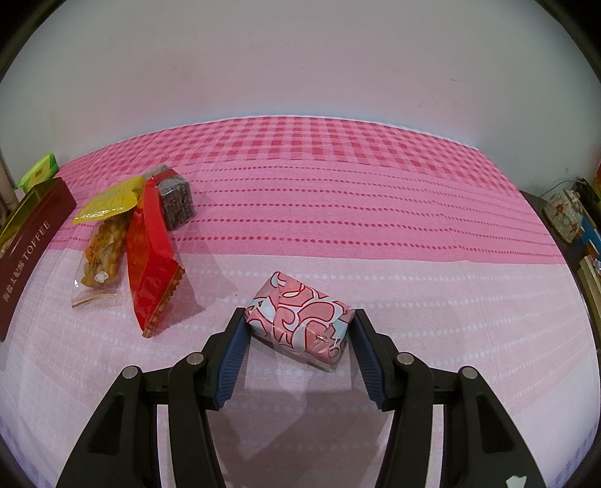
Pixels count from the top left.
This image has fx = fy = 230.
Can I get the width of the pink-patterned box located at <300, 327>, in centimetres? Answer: Roughly 3.3 cm
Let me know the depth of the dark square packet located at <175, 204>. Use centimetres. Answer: Roughly 16.1 cm
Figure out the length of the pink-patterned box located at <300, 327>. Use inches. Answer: Roughly 1.9 in
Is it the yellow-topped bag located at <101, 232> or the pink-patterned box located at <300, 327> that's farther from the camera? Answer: The yellow-topped bag
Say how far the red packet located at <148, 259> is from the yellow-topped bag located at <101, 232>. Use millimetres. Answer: Roughly 101 mm
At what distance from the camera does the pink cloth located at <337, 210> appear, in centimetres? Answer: Roughly 18.7 cm
